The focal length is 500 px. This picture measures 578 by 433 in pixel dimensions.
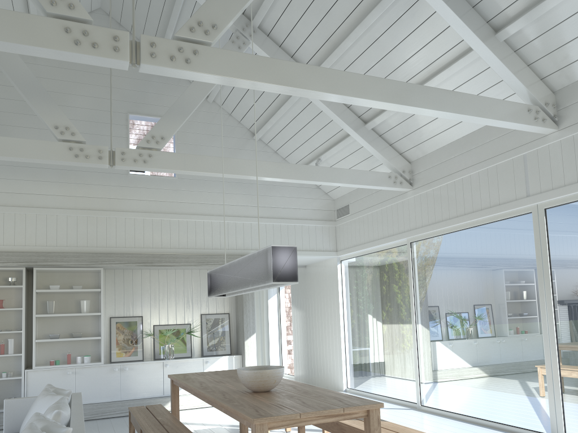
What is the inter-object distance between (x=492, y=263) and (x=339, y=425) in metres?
2.83

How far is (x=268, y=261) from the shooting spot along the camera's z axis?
3613 mm

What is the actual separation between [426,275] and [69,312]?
5.37 metres

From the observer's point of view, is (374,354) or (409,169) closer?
(409,169)

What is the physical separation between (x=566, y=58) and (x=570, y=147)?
0.81 meters

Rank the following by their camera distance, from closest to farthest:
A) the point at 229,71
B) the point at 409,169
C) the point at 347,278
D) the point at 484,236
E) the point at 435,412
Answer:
1. the point at 229,71
2. the point at 484,236
3. the point at 435,412
4. the point at 409,169
5. the point at 347,278

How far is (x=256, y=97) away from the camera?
793cm

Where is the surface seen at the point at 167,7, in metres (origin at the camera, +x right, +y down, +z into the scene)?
(-1.70, -2.91, 7.33)

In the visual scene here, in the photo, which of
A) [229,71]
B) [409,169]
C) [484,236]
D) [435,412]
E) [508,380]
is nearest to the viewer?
[229,71]

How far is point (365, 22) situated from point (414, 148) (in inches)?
77.2

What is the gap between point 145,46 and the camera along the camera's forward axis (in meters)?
3.51

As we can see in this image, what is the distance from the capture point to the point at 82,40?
335cm

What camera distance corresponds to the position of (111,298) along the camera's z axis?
7.70 metres

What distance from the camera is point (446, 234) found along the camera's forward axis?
21.2 feet

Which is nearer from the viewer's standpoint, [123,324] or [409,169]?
[409,169]

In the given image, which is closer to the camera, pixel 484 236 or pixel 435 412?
pixel 484 236

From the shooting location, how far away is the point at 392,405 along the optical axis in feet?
23.2

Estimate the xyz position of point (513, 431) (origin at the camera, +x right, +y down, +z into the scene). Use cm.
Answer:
(245, 234, 521)

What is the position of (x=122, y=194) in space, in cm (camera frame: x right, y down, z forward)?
(-256, -33, 777)

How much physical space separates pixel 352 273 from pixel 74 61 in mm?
6148

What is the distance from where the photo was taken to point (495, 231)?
5.71 metres

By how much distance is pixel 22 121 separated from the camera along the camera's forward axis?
24.4ft

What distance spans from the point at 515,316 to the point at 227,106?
559 centimetres
